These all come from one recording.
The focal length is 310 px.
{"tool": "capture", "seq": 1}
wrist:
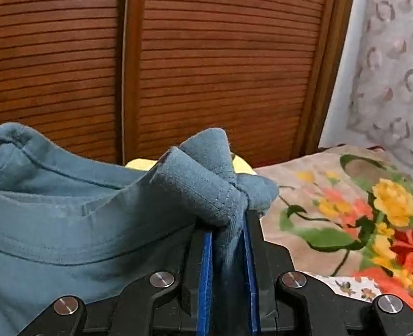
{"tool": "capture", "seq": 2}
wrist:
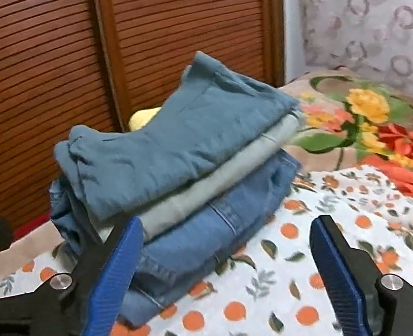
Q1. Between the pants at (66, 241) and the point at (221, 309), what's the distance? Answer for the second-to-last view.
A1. ~3.3 inches.

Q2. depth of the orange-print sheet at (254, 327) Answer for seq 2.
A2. ~9.2 inches.

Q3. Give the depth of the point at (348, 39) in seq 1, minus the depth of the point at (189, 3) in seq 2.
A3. 32.6 inches.

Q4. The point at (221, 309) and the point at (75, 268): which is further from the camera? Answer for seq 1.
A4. The point at (75, 268).

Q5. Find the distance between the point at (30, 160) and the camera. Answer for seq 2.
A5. ~32.1 inches.

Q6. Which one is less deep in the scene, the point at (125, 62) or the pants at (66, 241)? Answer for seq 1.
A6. The pants at (66, 241).

